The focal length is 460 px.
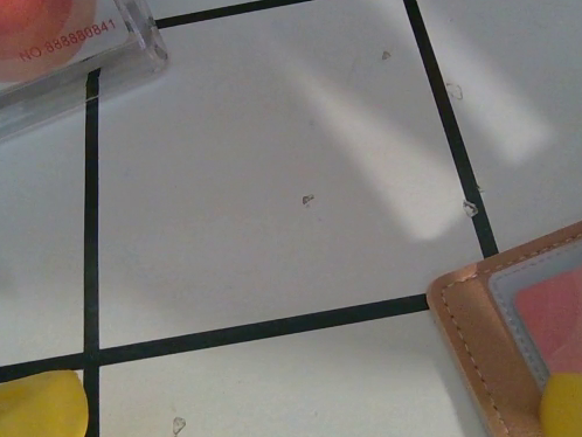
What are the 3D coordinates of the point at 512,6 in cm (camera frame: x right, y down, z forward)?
(6.7, -6.4, 13.7)

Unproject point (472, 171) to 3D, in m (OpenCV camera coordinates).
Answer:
(0.047, -0.012, 0.119)

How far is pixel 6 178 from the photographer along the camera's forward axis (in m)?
0.13

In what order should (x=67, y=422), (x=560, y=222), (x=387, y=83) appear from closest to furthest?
(x=67, y=422)
(x=560, y=222)
(x=387, y=83)

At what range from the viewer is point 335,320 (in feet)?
0.36

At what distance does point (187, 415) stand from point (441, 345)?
0.197 ft

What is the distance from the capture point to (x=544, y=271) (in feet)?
0.34

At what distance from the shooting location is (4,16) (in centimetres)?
12.0

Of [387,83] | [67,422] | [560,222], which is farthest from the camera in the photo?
[387,83]

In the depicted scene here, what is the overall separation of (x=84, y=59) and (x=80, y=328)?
0.246 ft

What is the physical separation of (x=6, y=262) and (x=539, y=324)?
0.13 metres

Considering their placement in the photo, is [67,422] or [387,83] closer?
[67,422]

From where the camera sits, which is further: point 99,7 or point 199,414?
point 99,7

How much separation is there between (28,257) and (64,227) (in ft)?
0.04

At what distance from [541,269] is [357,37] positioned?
3.28 inches

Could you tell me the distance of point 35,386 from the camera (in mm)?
84

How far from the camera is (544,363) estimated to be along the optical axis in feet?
0.31

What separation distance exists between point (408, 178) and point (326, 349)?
4.9 centimetres

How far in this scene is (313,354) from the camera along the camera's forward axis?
0.349ft

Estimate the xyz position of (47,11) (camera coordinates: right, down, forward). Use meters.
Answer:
(-0.064, -0.054, 0.123)

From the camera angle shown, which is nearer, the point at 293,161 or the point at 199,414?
the point at 199,414

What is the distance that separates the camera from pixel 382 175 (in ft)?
0.40

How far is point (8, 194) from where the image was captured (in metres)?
0.13
